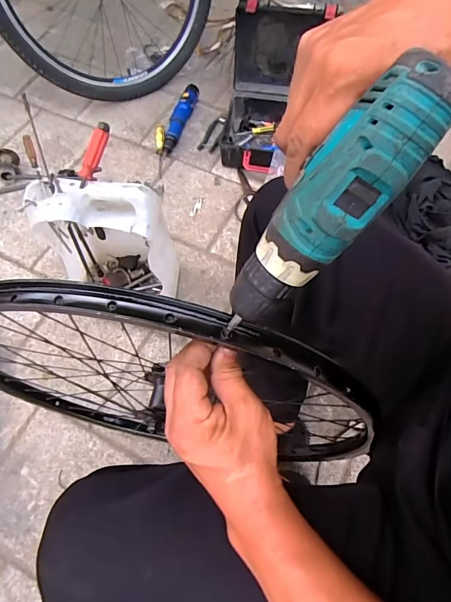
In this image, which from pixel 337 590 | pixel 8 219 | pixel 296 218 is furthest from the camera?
pixel 8 219

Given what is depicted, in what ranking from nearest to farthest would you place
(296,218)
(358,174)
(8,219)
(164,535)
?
(358,174) → (296,218) → (164,535) → (8,219)

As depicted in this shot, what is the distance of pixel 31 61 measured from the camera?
1034 mm

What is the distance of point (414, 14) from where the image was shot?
225 millimetres

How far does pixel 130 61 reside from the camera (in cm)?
127.6

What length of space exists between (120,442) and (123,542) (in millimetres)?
507

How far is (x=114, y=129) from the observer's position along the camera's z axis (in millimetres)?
1202

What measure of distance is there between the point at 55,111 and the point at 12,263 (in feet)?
1.813

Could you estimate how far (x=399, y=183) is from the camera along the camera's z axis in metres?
0.213

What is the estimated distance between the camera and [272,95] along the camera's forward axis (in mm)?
1128

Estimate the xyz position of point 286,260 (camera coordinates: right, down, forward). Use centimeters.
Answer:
(4.0, -2.6, 25.2)

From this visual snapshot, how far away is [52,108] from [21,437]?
3.236ft

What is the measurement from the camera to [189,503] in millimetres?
329

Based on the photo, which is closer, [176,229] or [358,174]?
[358,174]

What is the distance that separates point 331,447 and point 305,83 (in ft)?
1.720

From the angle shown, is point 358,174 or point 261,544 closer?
point 358,174

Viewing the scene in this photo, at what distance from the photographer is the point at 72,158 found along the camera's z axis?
1.130 metres

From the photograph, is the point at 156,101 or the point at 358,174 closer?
the point at 358,174

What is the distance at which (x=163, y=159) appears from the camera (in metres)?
1.125

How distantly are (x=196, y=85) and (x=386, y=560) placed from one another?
4.297 ft

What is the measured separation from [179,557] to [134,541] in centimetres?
3.7

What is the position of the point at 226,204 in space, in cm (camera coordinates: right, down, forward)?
(0.3, -26.8, 108.0)

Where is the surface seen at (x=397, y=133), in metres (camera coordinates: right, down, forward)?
(0.088, -0.085, 0.199)
